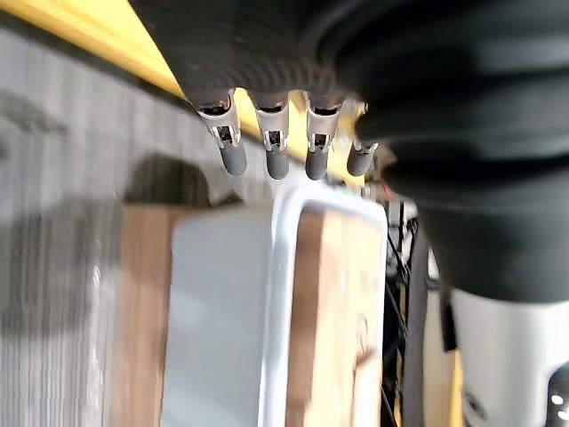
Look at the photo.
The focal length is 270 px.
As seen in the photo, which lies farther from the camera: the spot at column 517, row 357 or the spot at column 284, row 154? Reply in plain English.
In terms of distance to the camera, between the spot at column 517, row 357 and the spot at column 284, row 154 the larger belongs to the spot at column 284, row 154.

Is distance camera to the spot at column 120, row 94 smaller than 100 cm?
Yep

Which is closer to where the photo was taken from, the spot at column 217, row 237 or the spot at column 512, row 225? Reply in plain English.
Of the spot at column 217, row 237 and the spot at column 512, row 225, the shallower in depth is the spot at column 512, row 225.

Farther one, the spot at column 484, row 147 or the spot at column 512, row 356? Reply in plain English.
Out of the spot at column 484, row 147 and the spot at column 512, row 356, the one further from the camera is the spot at column 512, row 356.

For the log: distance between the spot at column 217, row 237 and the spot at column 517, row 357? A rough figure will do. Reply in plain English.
Straight-line distance, the spot at column 217, row 237 to the spot at column 517, row 357: 34 cm.

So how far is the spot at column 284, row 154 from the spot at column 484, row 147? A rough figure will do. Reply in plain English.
A straight line from the spot at column 284, row 154 to the spot at column 484, row 147 would be 10 cm long.

